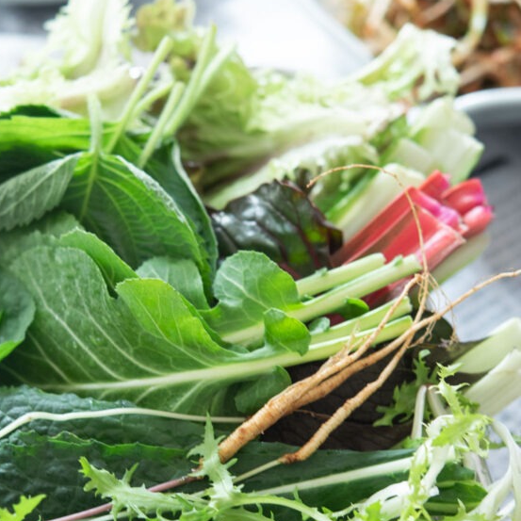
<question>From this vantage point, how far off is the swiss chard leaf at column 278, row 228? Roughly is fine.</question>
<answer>55 centimeters</answer>
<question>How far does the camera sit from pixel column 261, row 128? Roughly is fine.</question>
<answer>61 centimeters</answer>
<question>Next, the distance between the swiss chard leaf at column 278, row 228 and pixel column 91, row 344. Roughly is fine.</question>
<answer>9 centimeters</answer>
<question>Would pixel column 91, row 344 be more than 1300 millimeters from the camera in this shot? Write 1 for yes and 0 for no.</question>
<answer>0</answer>
